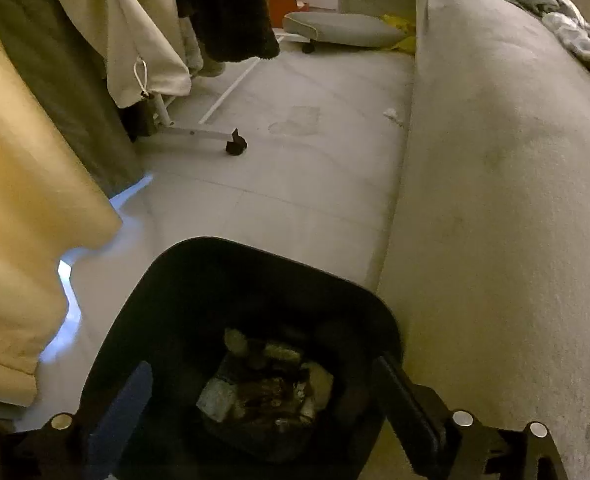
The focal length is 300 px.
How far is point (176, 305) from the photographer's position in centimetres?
27.7

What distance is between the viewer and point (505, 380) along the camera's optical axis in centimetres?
8.8

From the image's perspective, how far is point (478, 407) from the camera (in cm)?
9.2

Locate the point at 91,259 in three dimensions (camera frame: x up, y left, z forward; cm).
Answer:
(-3.4, 44.9, 56.4)

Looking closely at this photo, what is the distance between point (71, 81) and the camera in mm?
366

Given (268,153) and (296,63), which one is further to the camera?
(296,63)

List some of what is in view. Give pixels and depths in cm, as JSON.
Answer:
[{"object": "wheeled rack", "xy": [208, 133], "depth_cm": 67.8}, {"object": "small white scrap", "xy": [393, 114], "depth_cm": 79.0}]

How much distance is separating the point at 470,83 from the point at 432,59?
0.343 m

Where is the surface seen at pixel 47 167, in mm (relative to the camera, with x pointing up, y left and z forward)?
(131, 389, 355)

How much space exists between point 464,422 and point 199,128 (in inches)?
29.83

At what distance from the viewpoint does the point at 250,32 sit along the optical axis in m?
0.390

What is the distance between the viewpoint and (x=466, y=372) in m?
0.114

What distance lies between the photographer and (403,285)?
10.97 inches

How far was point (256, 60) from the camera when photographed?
3.071 ft

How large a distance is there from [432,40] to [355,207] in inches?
18.93

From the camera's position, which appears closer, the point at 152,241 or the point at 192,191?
the point at 152,241

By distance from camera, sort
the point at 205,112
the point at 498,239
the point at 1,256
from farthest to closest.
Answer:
the point at 205,112 > the point at 1,256 > the point at 498,239

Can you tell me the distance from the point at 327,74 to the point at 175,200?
0.669m
